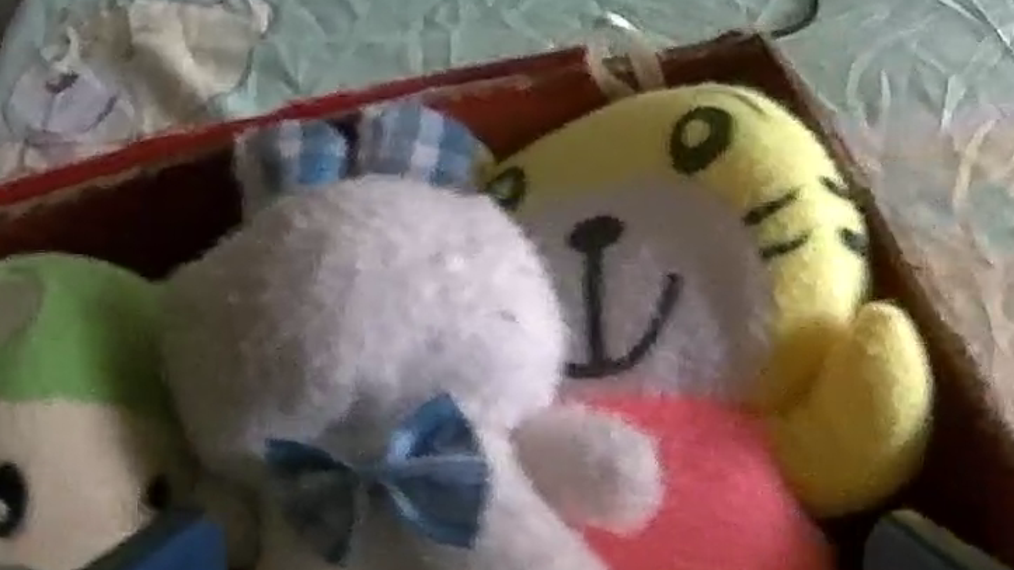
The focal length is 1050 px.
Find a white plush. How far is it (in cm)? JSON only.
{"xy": [362, 299], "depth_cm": 17.2}
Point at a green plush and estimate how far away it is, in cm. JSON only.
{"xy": [27, 438], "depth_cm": 16.7}
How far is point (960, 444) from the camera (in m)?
0.210
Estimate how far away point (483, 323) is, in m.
0.182
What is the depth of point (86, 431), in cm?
17.4
